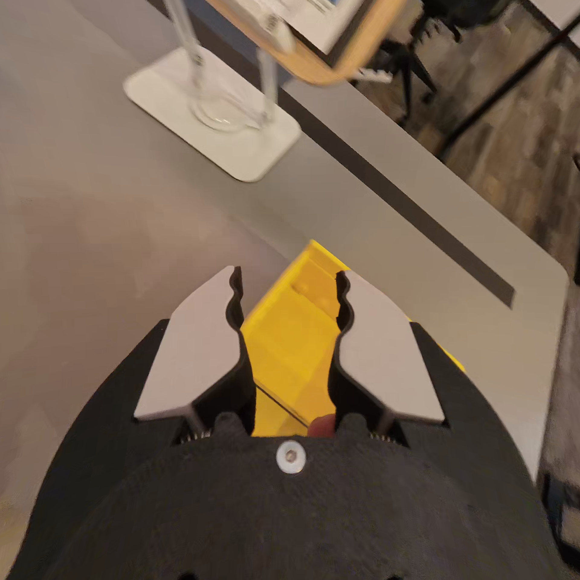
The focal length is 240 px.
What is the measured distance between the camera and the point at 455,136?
5.230 ft

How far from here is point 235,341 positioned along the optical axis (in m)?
0.08

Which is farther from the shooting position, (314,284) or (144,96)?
(144,96)

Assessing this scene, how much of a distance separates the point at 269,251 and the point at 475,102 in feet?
8.51

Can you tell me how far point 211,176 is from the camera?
0.35m

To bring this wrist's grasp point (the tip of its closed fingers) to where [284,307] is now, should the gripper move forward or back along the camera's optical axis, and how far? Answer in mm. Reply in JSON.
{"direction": "forward", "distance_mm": 185}

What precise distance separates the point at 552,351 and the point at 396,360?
23.38 inches

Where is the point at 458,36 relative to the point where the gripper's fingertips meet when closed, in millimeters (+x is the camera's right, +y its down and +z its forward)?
(861, -1292, 1104)

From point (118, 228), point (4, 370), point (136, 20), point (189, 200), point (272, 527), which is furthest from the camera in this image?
point (136, 20)

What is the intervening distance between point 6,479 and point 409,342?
0.36m

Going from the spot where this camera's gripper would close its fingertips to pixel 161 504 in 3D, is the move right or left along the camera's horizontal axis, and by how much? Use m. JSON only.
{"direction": "left", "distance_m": 0.023}

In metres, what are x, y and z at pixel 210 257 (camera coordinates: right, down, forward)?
(-0.105, -0.043, 0.322)

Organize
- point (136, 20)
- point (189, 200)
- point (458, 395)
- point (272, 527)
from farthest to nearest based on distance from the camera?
point (136, 20) → point (189, 200) → point (458, 395) → point (272, 527)

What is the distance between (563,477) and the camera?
1223mm

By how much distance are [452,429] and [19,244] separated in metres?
0.40

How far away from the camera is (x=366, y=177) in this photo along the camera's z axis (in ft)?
1.43

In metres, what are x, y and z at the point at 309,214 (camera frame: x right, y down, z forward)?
(0.031, -0.120, 0.384)

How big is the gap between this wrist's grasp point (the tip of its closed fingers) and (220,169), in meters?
0.29

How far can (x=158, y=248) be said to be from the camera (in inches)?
12.07

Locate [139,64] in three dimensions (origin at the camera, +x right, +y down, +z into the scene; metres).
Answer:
(-0.228, -0.340, 0.367)

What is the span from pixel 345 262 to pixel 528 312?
381 mm

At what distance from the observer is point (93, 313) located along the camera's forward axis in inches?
10.61

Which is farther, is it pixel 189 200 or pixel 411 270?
pixel 411 270

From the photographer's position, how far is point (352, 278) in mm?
116

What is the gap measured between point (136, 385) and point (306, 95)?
54.5 cm

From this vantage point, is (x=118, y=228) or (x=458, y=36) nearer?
(x=118, y=228)

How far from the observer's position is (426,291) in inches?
15.99
